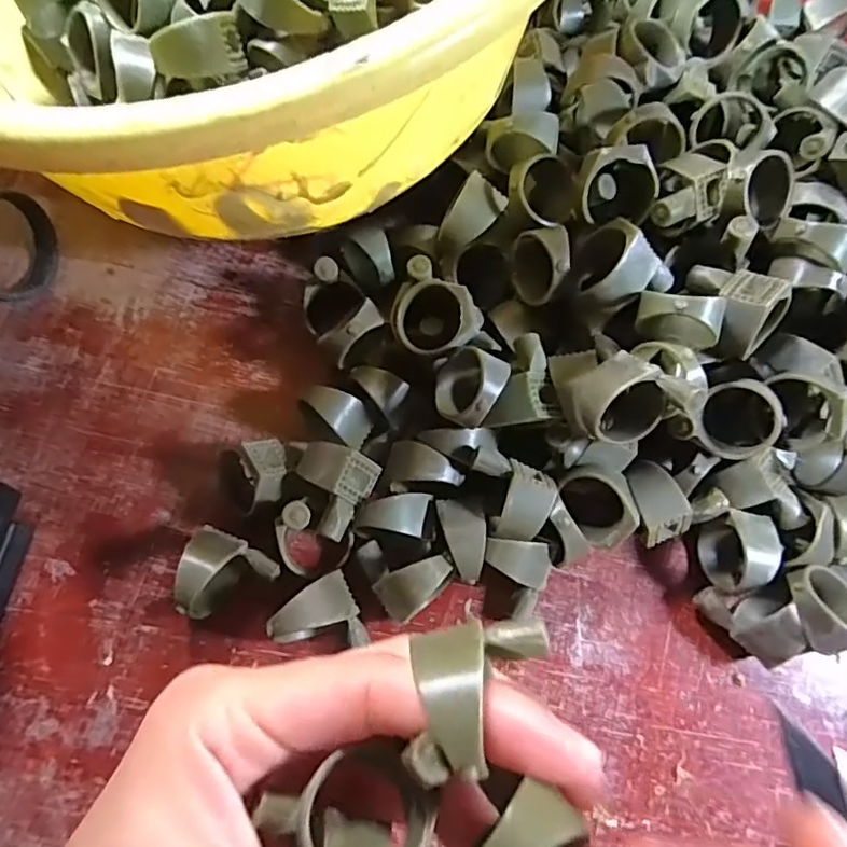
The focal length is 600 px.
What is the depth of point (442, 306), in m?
0.190
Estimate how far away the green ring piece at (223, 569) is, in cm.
19.1
